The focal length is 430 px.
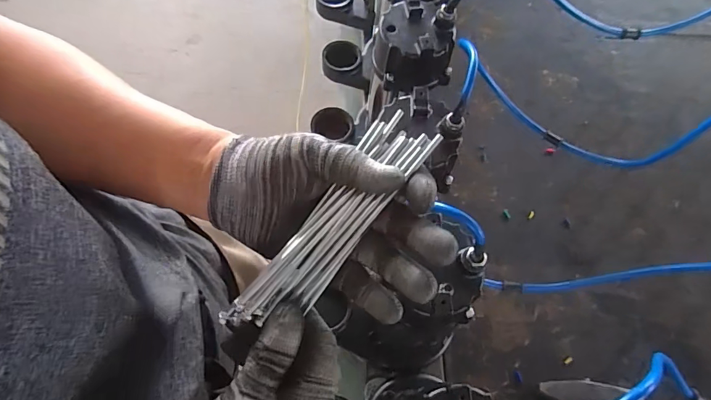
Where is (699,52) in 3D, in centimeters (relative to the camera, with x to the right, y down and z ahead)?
(63.7, -27.2, 80.5)

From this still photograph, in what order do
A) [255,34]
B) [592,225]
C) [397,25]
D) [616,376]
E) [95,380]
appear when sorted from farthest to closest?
[255,34] > [592,225] > [616,376] > [397,25] > [95,380]

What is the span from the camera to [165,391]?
340 millimetres

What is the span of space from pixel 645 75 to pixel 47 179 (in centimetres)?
91.0

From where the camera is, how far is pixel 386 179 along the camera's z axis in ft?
0.873

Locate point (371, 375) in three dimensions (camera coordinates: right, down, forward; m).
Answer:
(0.021, 0.228, 0.565)

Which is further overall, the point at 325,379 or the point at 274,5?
the point at 274,5

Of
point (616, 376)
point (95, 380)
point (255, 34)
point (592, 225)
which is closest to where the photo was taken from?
point (95, 380)

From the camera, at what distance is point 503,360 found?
0.574 meters

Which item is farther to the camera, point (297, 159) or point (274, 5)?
point (274, 5)

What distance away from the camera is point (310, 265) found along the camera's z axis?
0.951 ft

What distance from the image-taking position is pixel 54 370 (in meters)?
0.237

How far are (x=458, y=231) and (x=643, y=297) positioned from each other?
0.392m

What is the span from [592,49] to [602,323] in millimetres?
506

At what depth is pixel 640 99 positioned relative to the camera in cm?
76.1

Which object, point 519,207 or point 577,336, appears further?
point 519,207

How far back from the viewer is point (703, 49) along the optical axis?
80.9cm

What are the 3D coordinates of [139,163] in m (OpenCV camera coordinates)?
(-0.158, -0.026, 0.318)

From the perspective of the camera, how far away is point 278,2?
192.6 cm

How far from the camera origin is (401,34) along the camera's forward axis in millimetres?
506

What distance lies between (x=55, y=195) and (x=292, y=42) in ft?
5.593

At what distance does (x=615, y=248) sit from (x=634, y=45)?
42.5cm

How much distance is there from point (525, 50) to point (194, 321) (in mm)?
735
